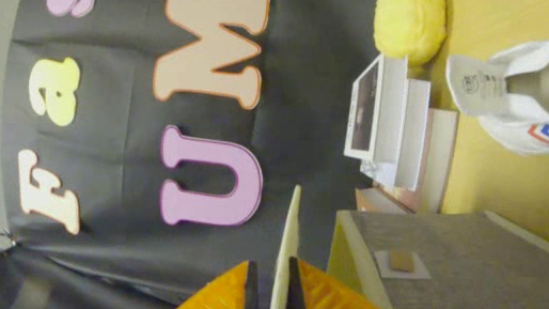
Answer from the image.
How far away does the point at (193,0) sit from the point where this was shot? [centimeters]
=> ~90.9 cm
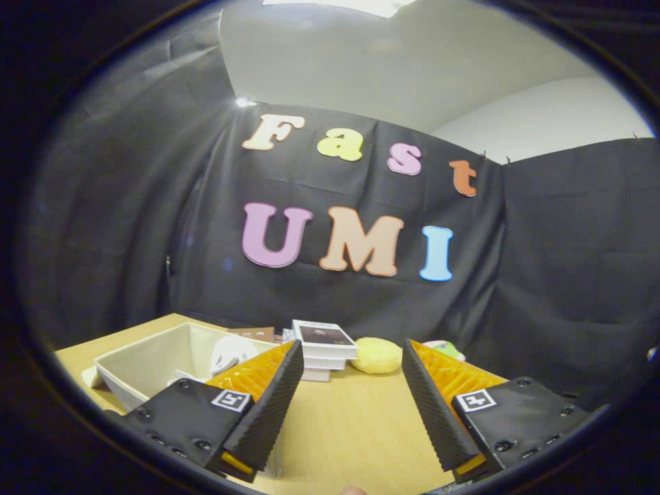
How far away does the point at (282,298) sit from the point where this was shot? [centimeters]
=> ~98.0 cm
